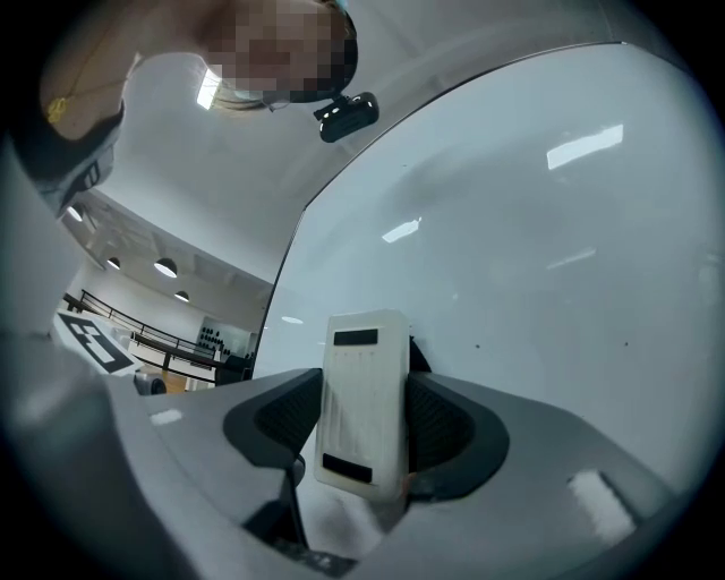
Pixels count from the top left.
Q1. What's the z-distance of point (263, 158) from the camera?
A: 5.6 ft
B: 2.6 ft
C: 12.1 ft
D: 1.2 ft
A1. A

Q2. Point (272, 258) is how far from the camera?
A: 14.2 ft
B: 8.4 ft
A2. B

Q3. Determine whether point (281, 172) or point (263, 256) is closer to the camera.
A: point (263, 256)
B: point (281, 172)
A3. B

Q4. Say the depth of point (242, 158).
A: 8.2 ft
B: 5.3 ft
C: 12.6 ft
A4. B

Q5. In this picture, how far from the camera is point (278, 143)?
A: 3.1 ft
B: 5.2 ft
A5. B

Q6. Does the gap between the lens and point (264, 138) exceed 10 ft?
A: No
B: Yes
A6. A

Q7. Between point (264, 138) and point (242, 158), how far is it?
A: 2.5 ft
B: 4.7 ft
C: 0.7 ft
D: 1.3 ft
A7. D

